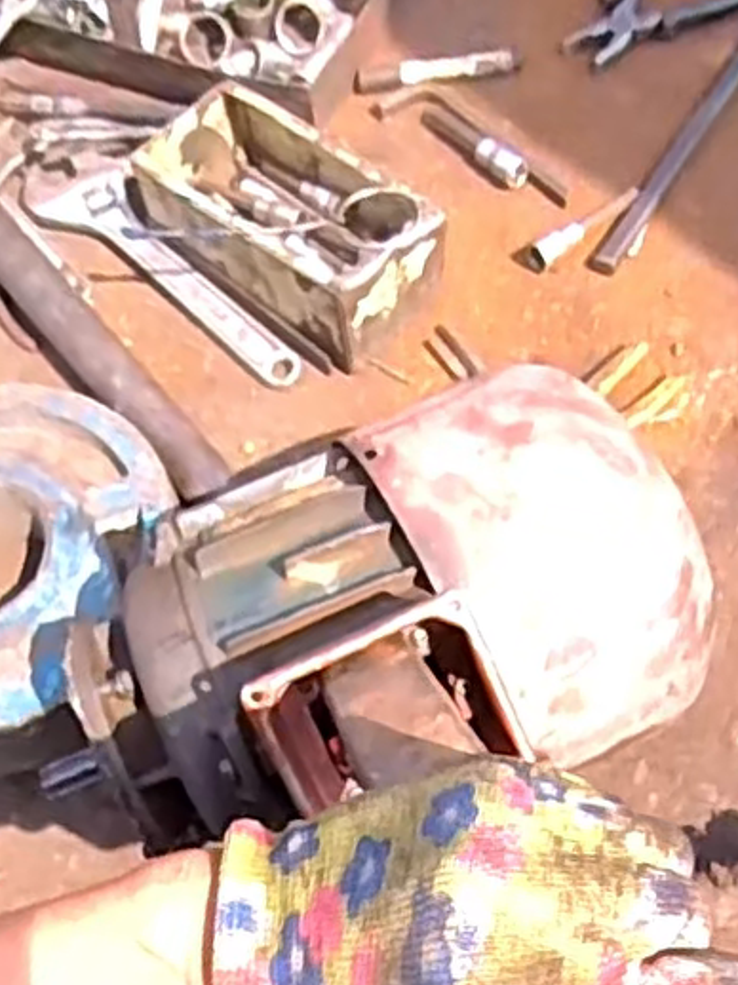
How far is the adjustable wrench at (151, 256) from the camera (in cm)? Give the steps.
Opposite edges: (59, 191), (304, 367)
Actual size across the view ≈ 22.0 cm
Size in pixels = sqrt((304 - 59)^2 + (367 - 191)^2) = 302 px
Focal length ≈ 1130 px
Distance = focal length * actual size / size in pixels = 1130 * 22.0 / 302 = 82.3 cm
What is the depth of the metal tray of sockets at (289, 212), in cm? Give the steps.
Opposite edges: (169, 123), (408, 307)
Actual size across the view ≈ 21.0 cm
Size in pixels = sqrt((408 - 169)^2 + (307 - 123)^2) = 302 px
Distance = focal length * actual size / size in pixels = 1130 * 21.0 / 302 = 78.6 cm
